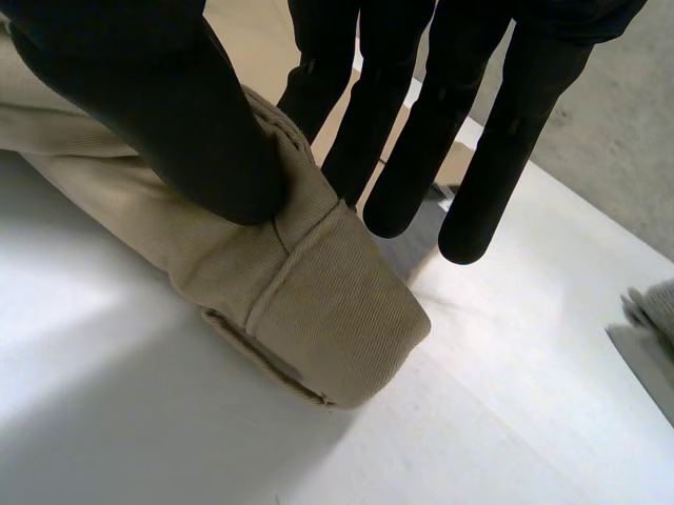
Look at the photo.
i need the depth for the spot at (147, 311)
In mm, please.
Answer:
151mm
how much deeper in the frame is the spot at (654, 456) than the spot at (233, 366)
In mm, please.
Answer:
67mm
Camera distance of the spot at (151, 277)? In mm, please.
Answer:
161mm
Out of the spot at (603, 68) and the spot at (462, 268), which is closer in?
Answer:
the spot at (462, 268)
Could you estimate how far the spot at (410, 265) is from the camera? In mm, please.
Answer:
245mm
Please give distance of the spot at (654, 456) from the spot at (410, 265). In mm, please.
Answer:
162mm
